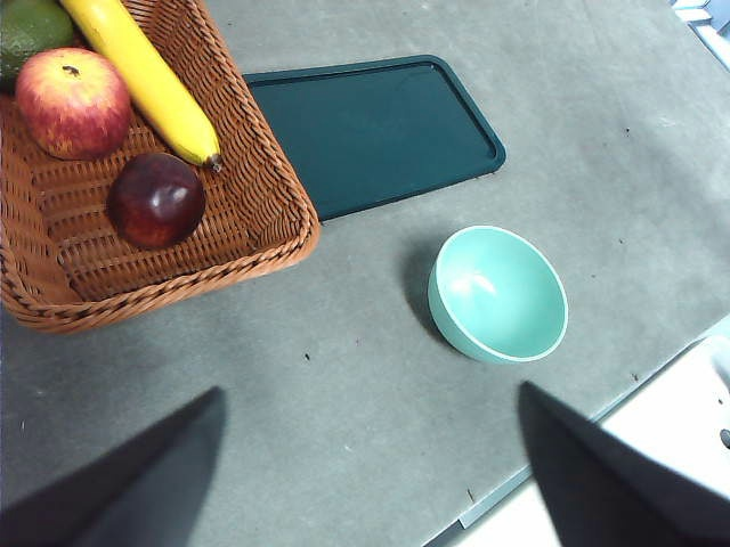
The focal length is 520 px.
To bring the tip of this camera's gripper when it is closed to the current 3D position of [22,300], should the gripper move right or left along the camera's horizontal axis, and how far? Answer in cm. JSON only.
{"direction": "left", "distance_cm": 19.1}

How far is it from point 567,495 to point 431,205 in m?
0.427

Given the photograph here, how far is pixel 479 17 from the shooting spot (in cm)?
69.4

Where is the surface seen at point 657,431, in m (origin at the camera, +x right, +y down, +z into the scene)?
(0.262, 0.145, 0.481)

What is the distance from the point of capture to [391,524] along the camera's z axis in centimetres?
35.8

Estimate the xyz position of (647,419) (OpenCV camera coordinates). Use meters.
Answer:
(0.253, 0.135, 0.482)

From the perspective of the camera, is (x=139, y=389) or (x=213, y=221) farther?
(x=213, y=221)

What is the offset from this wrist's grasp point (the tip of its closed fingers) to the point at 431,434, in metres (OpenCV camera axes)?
(0.044, 0.094, 0.276)

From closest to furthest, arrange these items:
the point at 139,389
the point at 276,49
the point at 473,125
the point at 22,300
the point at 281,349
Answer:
the point at 22,300, the point at 139,389, the point at 281,349, the point at 276,49, the point at 473,125

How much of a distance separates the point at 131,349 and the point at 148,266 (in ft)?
0.196

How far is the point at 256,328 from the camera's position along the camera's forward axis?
0.387m

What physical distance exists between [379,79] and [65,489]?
54.3cm

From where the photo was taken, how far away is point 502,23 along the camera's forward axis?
708 millimetres

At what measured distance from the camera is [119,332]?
0.351m

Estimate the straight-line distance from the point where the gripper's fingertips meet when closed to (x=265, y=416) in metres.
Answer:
0.259

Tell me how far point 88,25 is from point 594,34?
0.698 meters

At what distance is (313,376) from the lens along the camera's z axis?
38.6 centimetres

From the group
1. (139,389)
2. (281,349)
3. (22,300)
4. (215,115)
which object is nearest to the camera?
(22,300)

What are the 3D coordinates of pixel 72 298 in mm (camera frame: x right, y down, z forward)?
(-195, 15, 337)

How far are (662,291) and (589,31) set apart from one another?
440 millimetres

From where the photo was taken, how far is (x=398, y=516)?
1.187ft

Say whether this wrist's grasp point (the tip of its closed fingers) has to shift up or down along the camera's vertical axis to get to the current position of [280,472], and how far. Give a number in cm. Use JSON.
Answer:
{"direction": "down", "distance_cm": 10.3}

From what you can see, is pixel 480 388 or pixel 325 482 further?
pixel 480 388

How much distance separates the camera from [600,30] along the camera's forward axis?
79.8 centimetres

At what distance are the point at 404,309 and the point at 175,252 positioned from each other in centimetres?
18.8

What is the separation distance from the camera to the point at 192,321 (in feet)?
1.222

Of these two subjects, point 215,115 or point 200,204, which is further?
point 215,115
